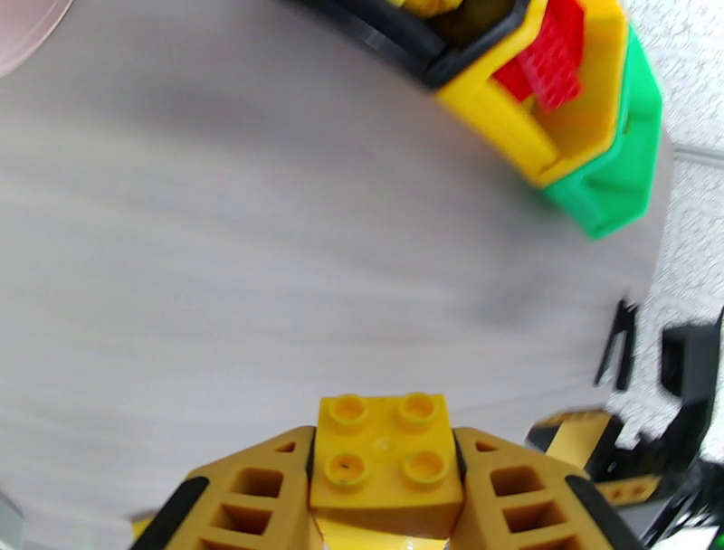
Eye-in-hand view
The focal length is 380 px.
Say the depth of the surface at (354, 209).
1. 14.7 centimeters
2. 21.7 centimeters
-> 2
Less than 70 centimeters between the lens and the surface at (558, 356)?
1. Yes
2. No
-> 1
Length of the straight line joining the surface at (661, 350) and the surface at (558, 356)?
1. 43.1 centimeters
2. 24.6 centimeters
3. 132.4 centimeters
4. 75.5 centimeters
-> 2
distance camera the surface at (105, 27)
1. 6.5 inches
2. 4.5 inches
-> 2
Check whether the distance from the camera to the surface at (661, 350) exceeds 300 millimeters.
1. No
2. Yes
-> 1
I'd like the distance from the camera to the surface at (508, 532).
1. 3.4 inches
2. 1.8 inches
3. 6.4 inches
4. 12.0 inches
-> 2
